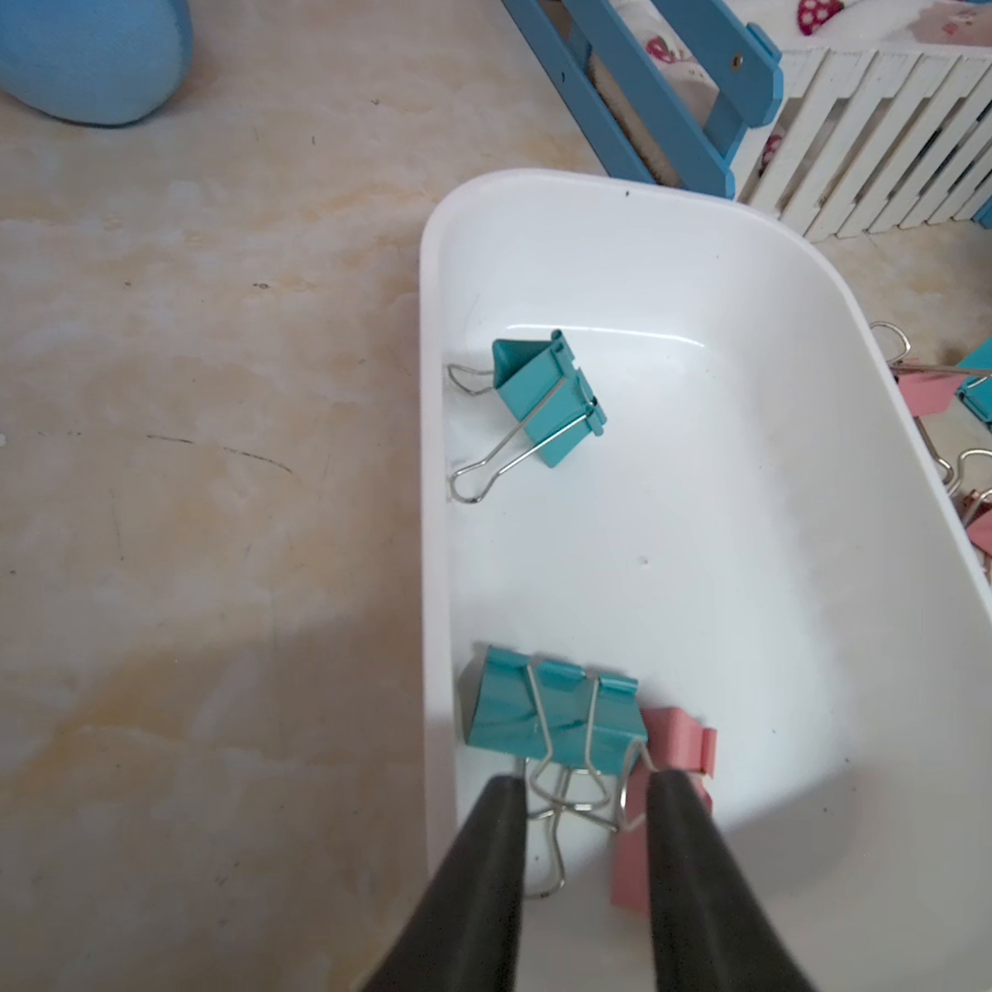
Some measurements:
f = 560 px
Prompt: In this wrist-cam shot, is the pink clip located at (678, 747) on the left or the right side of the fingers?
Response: It's right for the pink clip located at (678, 747).

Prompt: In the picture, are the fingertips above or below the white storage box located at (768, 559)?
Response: In the picture, the fingertips are below the white storage box located at (768, 559).

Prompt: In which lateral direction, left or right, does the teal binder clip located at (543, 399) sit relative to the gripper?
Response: left

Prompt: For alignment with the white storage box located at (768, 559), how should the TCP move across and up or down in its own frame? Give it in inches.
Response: Shift 3.1 inches right and 1.5 inches down.

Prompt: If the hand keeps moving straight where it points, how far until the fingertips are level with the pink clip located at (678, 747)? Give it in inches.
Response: Estimated 2.1 inches.

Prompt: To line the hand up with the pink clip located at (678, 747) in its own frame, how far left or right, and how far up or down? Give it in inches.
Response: You'd move 1.2 inches right and 2.0 inches down.

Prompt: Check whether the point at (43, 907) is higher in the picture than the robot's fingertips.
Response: Nope.

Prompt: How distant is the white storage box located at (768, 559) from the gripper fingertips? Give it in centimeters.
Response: roughly 15.5 centimeters

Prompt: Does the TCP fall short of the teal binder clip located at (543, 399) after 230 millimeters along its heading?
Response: nope

